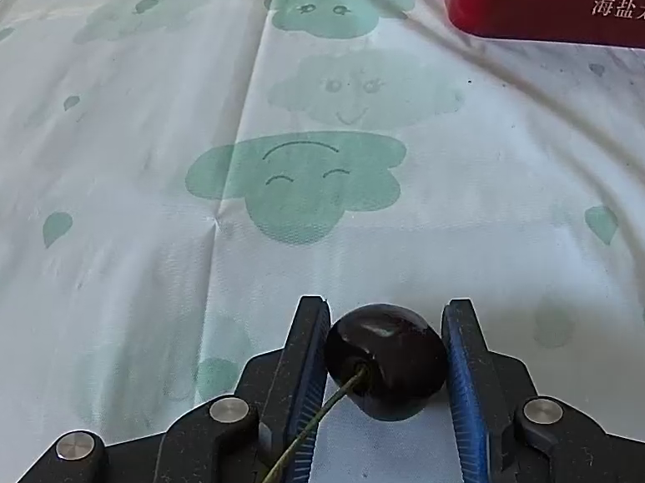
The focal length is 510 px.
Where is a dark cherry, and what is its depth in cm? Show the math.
Position in the image: (401, 350)
Opposite edges: (343, 315), (427, 399)
Span in the image = √((427 − 343)² + (399 − 315)²) = 119 px
Physical span ≈ 2.6 cm
Distance = focal length × physical span ÷ span in the image = 510 × 2.6 ÷ 119 = 11.1 cm
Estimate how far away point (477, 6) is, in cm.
20.4
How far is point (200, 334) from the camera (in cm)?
12.6
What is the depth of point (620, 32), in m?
0.21
